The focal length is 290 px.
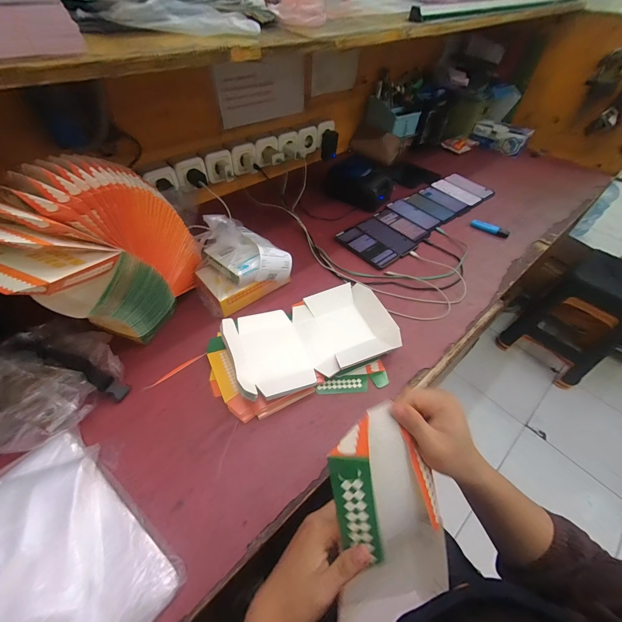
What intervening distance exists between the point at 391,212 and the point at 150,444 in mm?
852

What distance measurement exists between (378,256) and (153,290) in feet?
1.721

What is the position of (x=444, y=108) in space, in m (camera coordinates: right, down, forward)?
(0.530, -0.805, 1.156)

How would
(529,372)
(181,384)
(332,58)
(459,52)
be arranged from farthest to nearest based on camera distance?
(529,372) > (459,52) > (332,58) > (181,384)

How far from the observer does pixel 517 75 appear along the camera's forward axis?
3.711ft

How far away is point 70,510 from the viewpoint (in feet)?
1.238

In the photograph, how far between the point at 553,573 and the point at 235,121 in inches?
41.84

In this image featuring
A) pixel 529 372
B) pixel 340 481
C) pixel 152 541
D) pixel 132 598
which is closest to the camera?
pixel 340 481

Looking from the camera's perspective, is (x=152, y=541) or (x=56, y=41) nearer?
(x=56, y=41)

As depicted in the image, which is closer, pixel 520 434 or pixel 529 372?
pixel 520 434

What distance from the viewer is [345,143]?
43.24 inches

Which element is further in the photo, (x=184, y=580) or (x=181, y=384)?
(x=181, y=384)

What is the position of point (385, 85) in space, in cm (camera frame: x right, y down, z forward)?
(27.6, -83.4, 107.5)

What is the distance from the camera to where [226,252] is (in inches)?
23.47

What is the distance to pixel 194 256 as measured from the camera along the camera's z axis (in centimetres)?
60.8

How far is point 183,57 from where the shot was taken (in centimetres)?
35.3

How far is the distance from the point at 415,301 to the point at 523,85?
114.7cm

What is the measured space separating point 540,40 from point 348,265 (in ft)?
3.682

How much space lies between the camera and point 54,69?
294mm

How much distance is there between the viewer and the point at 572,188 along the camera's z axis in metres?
0.967

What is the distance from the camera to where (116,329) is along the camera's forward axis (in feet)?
1.760

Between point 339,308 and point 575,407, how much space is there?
1.608 m

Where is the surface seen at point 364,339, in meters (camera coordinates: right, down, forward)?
(0.104, 0.056, 0.563)
